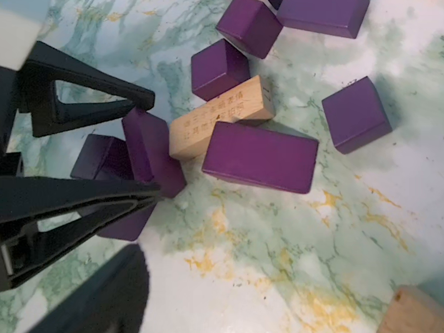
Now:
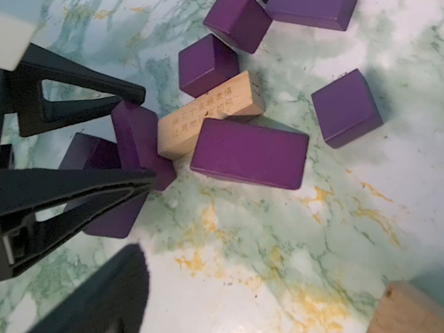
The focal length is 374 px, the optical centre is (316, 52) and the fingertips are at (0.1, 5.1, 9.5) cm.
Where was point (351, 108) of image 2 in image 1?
[361, 114]
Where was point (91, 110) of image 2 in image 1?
[103, 113]
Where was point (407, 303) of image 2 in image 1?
[416, 307]
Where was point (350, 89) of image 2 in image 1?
[360, 96]
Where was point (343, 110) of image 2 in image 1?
[352, 116]
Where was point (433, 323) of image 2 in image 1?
[442, 327]
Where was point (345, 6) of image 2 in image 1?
[355, 15]
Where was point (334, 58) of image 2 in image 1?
[343, 65]
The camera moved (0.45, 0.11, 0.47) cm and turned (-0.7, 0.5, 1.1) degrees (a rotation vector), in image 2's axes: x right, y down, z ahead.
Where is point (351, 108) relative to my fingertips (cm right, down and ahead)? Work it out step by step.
In image 1: (361, 114)
Lens distortion: small
With the camera's turn undone = (361, 114) rotated by (0.7, -0.5, -1.1) degrees = (359, 108)
Shift in x = 359 - 351 = 8 px, too small to triangulate
Estimated depth ≈ 19.8 cm
Right of the camera ≈ 1.9 cm
Down from the camera ≈ 2.8 cm
From the fingertips = (right, down, depth) - fingertips = (1.9, 2.8, 19.8) - (0.1, 5.1, 9.5) = (1.8, -2.3, 10.3) cm
Would the fingertips close on that exact spot? no
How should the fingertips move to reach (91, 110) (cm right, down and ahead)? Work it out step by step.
In image 1: (103, 113)
Lens distortion: small
With the camera's turn undone = (103, 113) rotated by (0.7, -0.5, -1.1) degrees = (100, 113)
Shift in x = 100 - 91 = 9 px, too small to triangulate
Estimated depth ≈ 25.8 cm
Right of the camera ≈ -15.6 cm
Down from the camera ≈ 3.8 cm
From the fingertips = (right, down, depth) - fingertips = (-15.6, 3.8, 25.8) - (0.1, 5.1, 9.5) = (-15.7, -1.3, 16.3) cm
Would the fingertips close on that exact spot? no
